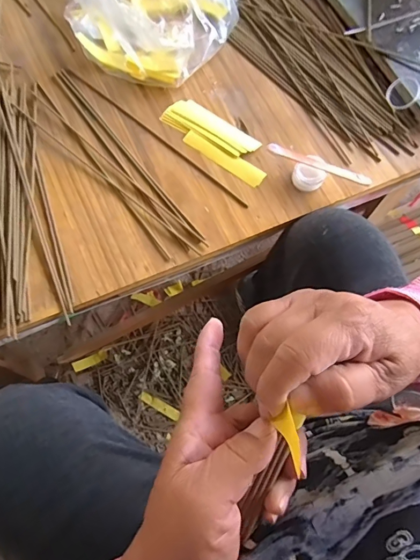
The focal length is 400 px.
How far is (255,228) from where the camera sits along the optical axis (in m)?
0.47

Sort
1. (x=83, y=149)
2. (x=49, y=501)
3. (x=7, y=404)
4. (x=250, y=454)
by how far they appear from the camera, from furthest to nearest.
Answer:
(x=83, y=149) > (x=7, y=404) > (x=49, y=501) > (x=250, y=454)

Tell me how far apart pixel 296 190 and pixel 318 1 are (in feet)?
1.05

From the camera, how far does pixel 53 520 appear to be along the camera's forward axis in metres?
0.33

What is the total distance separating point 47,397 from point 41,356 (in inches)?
18.74

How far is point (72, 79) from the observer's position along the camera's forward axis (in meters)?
0.53

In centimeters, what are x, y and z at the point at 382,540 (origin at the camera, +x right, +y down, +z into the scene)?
(7.9, 12.0, 18.8)

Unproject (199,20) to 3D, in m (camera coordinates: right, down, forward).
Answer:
(-0.014, -0.342, 0.522)

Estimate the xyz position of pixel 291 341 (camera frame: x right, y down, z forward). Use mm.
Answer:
(39, 29, 194)

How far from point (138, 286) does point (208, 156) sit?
0.614 feet

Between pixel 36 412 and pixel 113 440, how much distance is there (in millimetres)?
86

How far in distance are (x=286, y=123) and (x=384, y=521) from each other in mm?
450

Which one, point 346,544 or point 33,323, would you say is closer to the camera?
point 346,544

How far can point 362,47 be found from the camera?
550 mm

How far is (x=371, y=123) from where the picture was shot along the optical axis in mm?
513

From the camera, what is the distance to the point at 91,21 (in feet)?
1.70

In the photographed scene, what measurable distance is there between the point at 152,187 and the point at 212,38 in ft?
0.74

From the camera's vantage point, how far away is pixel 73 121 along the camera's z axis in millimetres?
502

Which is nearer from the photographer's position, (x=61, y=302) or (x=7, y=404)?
(x=7, y=404)

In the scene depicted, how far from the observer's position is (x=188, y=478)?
0.18 meters

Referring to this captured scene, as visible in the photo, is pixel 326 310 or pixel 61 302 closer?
pixel 326 310

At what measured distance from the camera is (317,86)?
52.9cm

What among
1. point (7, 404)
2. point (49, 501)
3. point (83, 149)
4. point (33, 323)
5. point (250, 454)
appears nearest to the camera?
point (250, 454)
